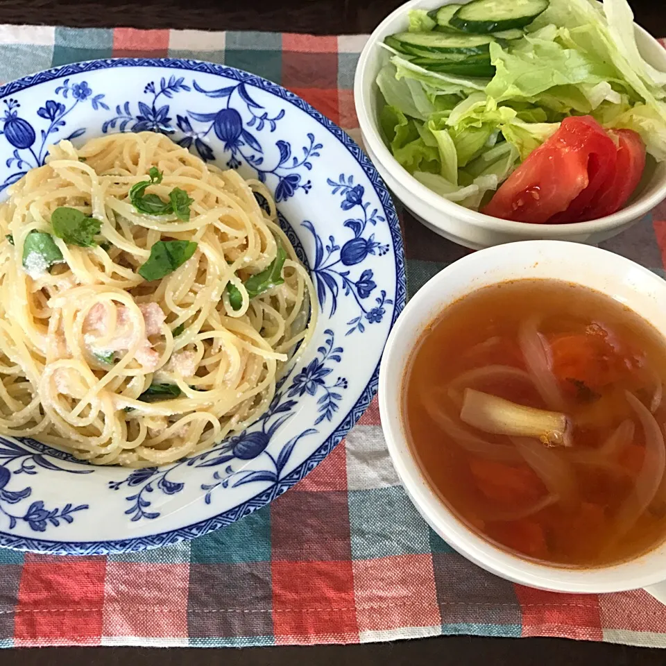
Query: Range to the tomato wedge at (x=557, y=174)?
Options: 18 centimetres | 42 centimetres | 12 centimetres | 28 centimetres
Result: 42 centimetres
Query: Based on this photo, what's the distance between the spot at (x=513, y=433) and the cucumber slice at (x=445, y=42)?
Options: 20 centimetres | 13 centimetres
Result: 20 centimetres
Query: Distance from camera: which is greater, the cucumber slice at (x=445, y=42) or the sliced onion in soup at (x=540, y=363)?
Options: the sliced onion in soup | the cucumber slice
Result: the cucumber slice
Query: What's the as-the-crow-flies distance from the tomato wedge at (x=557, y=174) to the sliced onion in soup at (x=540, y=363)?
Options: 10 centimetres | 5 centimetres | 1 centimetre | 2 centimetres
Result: 10 centimetres
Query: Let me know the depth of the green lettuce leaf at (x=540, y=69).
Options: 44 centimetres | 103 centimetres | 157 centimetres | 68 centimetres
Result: 44 centimetres
